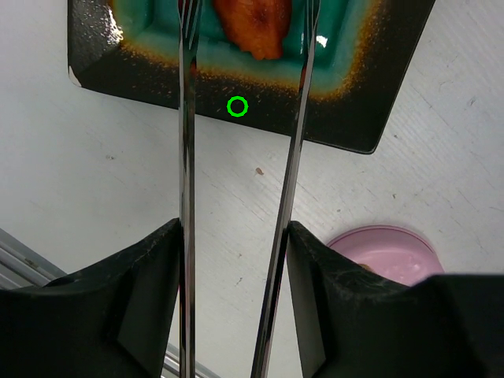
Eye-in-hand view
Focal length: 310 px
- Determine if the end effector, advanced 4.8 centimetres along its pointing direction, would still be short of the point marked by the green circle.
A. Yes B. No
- A
